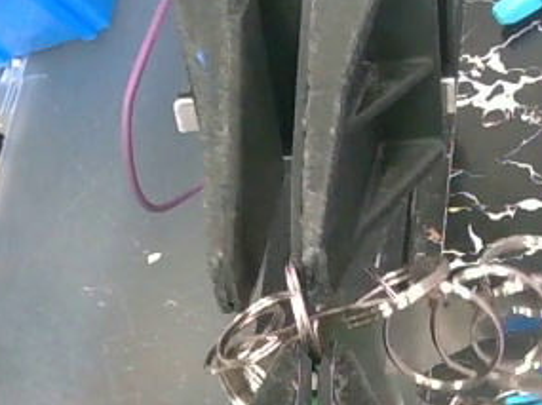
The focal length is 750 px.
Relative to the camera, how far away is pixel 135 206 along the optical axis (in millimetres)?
731

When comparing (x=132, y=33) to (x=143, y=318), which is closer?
(x=143, y=318)

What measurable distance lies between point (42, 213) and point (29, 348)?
0.147m

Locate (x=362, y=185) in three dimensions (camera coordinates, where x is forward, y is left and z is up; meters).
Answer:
(0.170, -0.021, 0.004)

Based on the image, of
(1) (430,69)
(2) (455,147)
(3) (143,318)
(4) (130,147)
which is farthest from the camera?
(4) (130,147)

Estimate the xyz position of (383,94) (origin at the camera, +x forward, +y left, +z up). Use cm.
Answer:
(17.5, -2.6, 2.5)

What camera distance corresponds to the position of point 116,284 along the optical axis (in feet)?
2.303

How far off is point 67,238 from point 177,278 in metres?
0.157

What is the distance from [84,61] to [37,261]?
238mm

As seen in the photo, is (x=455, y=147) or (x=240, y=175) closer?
(x=240, y=175)

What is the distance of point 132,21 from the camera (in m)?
0.851

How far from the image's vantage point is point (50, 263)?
761mm

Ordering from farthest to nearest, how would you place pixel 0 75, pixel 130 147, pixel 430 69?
pixel 0 75, pixel 130 147, pixel 430 69

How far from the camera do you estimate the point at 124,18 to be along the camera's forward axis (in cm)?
86.0

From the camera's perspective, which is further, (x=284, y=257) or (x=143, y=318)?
(x=143, y=318)

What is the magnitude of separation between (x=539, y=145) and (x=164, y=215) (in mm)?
344

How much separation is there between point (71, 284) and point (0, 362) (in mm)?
106

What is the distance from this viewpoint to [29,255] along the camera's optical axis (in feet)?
2.569

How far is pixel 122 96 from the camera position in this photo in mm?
808

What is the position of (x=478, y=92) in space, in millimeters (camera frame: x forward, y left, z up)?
(586, -164, 87)

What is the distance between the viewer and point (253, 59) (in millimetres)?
161

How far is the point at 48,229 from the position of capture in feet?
2.571

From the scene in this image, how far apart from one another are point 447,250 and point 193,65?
420 mm
